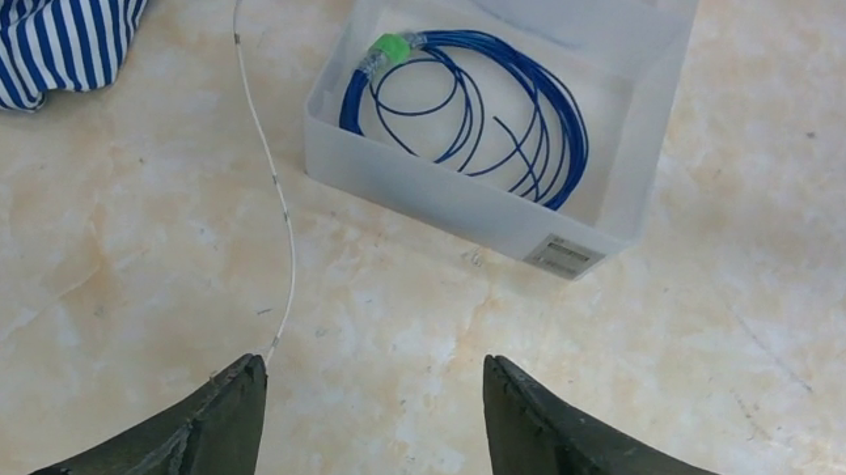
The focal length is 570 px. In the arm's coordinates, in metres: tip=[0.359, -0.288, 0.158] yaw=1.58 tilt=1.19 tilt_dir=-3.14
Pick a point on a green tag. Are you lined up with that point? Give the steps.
Green tag: pixel (389, 43)
Going straight down, the gripper lands at: (367, 426)
Offset right in the image ≈ 0.011 m
Offset up in the image ≈ 0.215 m
Image right, in the arm's axes = (cos(yaw), sin(yaw)) = (cos(1.58), sin(1.58)) = (-0.009, 1.000)
Image up, in the arm's axes = (-sin(yaw), cos(yaw)) = (-1.000, -0.009)
Move = offset right × image right + offset up × image up = 0.011 × (-0.009, 1.000) + 0.215 × (-1.000, -0.009) = (-0.215, 0.009) m
Target = tip + move = (0.359, -0.288) + (-0.215, 0.009) = (0.144, -0.279) m
Length of the move = √((-0.215)² + 0.009²) = 0.215 m
Lined up (within 0.02 m)? 0.215 ≥ 0.02, so no
